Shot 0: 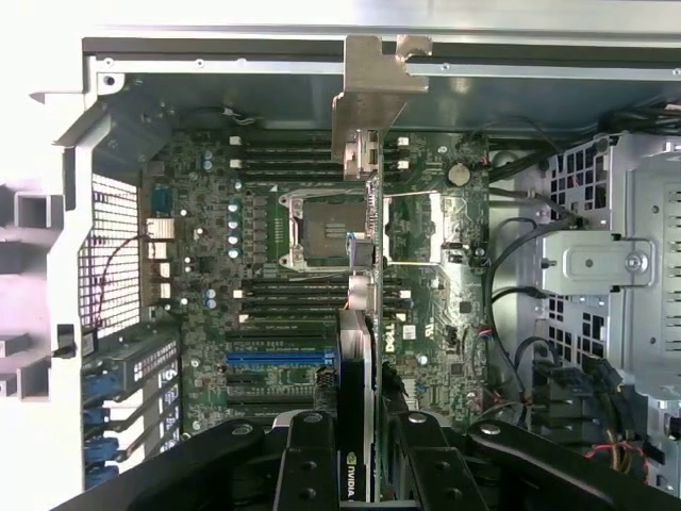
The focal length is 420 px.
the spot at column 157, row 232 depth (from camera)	35 centimetres
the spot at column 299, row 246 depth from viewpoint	38 centimetres
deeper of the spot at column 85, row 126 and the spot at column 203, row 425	The spot at column 203, row 425
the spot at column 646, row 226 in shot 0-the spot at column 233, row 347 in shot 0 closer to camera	The spot at column 646, row 226 in shot 0
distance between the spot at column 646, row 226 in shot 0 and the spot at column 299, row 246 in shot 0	28 centimetres
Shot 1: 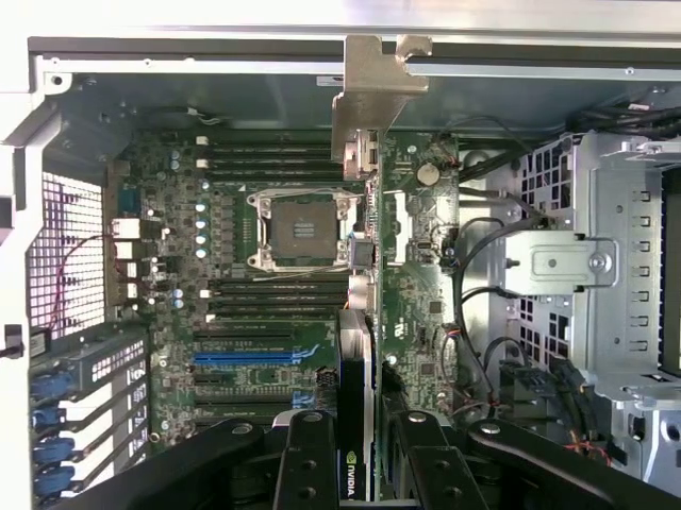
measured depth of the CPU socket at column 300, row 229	38 centimetres
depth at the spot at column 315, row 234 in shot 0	38 centimetres
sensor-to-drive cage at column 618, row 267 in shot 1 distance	31 centimetres
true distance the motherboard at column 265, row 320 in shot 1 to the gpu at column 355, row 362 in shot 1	26 centimetres
